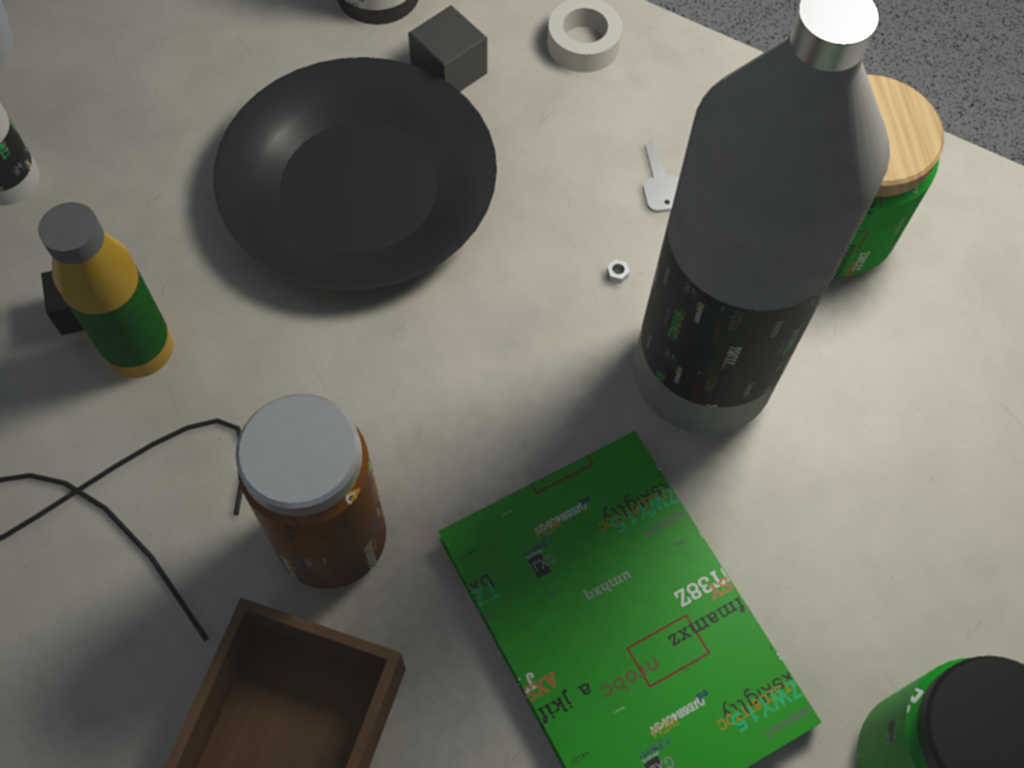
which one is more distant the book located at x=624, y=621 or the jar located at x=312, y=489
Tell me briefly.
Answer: The book, I'd say.
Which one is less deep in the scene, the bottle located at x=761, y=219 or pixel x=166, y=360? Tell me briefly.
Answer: The bottle located at x=761, y=219 is nearer.
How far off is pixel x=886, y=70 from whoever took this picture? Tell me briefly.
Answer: Approximately 1699 millimetres.
